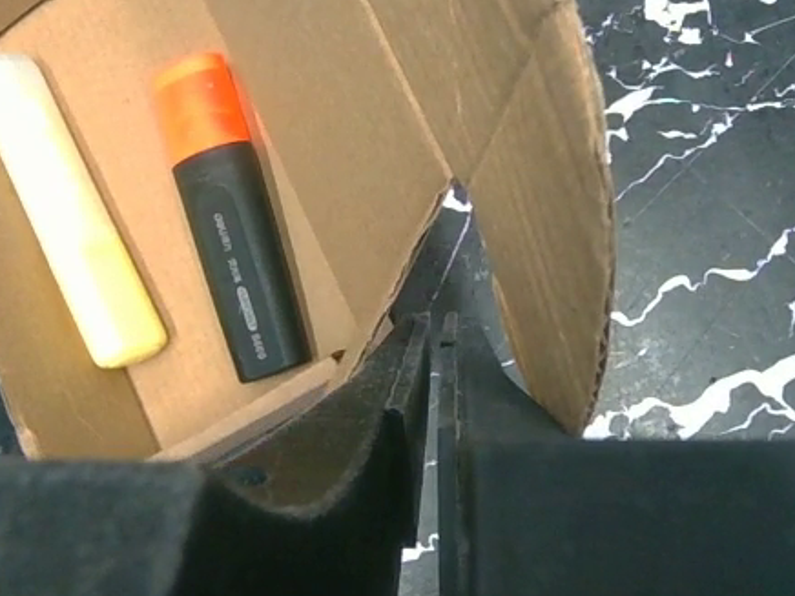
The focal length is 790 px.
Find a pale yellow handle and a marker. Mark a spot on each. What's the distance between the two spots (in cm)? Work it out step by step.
Pale yellow handle: at (110, 303), depth ≈ 24.8 cm
Marker: at (206, 133), depth ≈ 24.8 cm
Offset in the image plane ≈ 6.1 cm
Depth offset = 24.8 − 24.8 = 0.0 cm
Straight-line distance = √(offset in the image plane² + depth offset²) = √(6.1² + 0.0²) = 6.1 cm
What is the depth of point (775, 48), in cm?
26.9
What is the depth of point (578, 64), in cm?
7.6
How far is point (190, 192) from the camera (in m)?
0.247
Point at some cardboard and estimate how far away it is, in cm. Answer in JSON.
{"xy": [442, 64], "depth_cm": 10.8}
